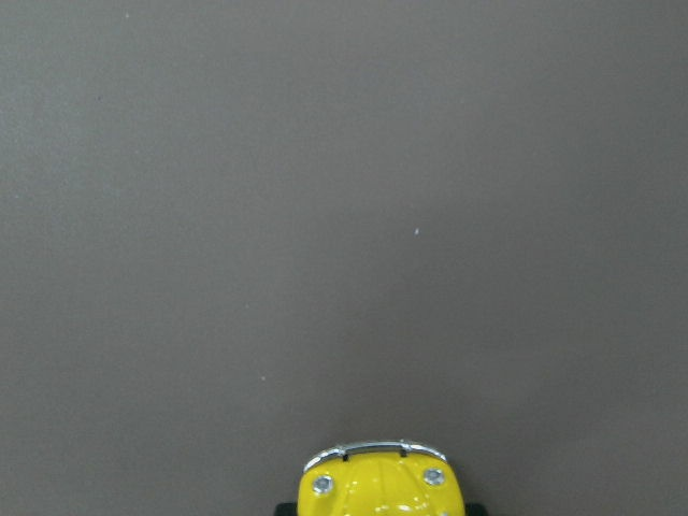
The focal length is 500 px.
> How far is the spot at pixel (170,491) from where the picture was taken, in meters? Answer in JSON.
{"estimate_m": 0.162}
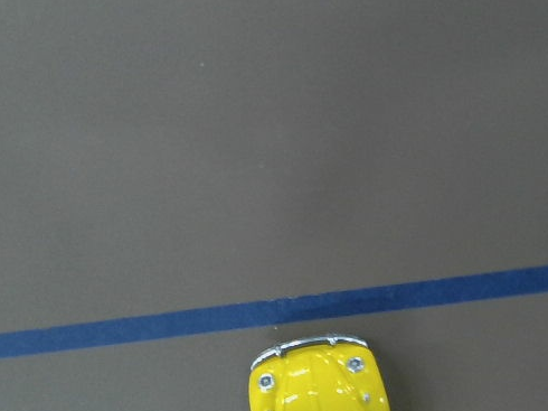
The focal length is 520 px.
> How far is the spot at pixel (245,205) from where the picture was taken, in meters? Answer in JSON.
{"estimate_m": 0.193}
